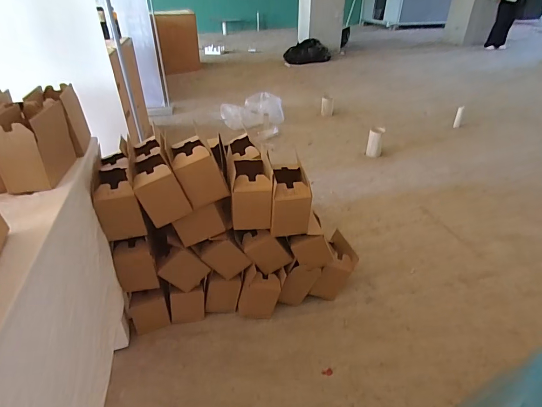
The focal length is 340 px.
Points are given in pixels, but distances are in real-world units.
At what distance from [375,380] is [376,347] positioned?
142mm

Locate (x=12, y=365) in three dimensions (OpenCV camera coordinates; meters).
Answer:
(-0.420, 0.263, 0.533)

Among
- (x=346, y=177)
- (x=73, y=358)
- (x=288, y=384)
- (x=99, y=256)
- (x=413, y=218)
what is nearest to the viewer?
(x=73, y=358)

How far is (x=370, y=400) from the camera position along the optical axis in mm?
1123

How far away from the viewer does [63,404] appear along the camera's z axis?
2.247 ft

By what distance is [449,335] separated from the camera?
53.17 inches

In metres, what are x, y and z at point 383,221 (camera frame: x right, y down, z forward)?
(0.656, 0.108, 2.039)

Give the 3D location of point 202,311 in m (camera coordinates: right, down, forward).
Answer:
(-0.287, 0.449, 1.403)

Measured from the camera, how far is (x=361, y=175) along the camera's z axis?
2605mm

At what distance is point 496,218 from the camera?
2.058 meters

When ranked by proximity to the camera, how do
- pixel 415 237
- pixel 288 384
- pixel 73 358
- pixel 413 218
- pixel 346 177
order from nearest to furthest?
pixel 73 358, pixel 288 384, pixel 415 237, pixel 413 218, pixel 346 177

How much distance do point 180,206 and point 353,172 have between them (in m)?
1.743

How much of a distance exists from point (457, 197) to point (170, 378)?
74.79 inches

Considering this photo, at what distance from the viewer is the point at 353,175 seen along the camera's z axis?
2.596 m

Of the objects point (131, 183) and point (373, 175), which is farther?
point (373, 175)

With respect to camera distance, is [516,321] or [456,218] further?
[456,218]

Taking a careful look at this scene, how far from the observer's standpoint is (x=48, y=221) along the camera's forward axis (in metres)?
0.761

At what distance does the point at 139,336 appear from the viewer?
1333 millimetres

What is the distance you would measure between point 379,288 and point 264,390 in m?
0.724

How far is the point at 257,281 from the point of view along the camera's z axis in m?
1.365

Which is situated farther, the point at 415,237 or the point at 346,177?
the point at 346,177

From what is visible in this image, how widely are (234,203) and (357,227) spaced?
992mm

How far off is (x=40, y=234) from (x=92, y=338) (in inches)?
13.20
